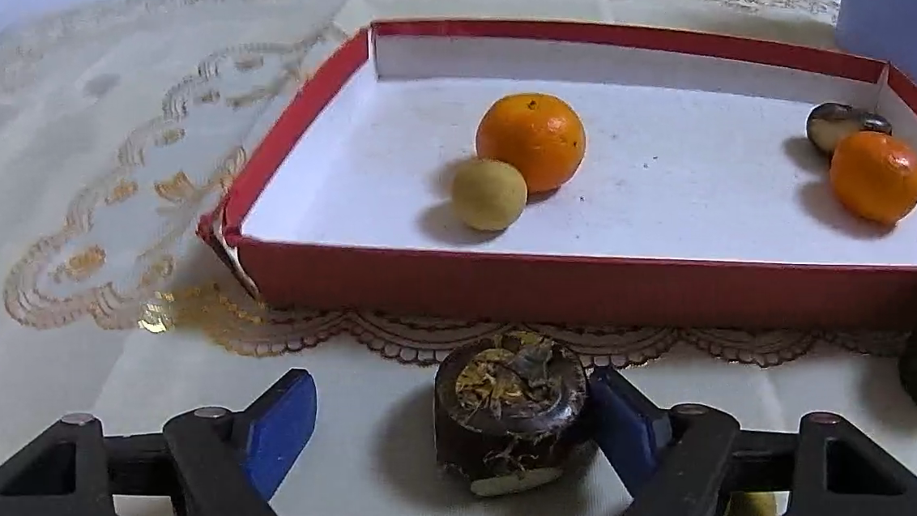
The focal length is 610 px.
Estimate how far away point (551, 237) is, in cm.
22.0
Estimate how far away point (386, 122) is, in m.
0.29
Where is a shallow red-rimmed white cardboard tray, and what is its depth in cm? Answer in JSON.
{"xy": [698, 210], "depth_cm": 23.0}
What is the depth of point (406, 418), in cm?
16.2
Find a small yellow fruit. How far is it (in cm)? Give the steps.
Location: (491, 191)
Opposite edges: (451, 192), (526, 199)
Span in the image = √((526 − 451)² + (199 − 192)²) = 75 px
True span ≈ 2.7 cm
Distance from the camera = focal length × true span / span in the image = 610 × 2.7 / 75 = 22.0 cm
